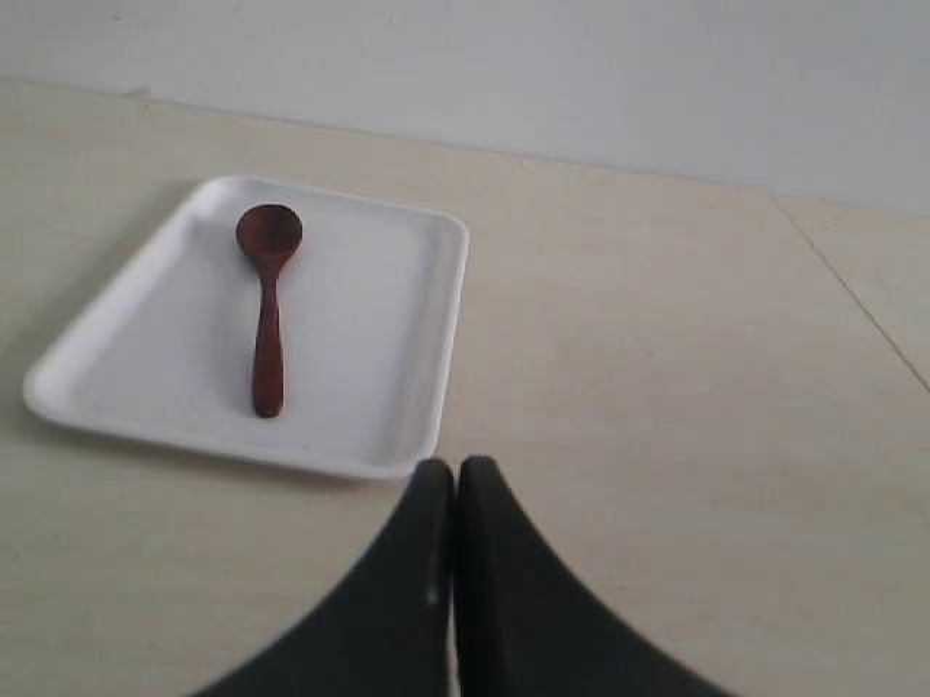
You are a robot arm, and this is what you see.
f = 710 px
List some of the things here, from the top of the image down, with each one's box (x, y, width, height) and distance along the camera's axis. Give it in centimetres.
white tray: [25, 177, 443, 302], 45.5 cm
dark red wooden spoon: [237, 203, 65, 215], 47.6 cm

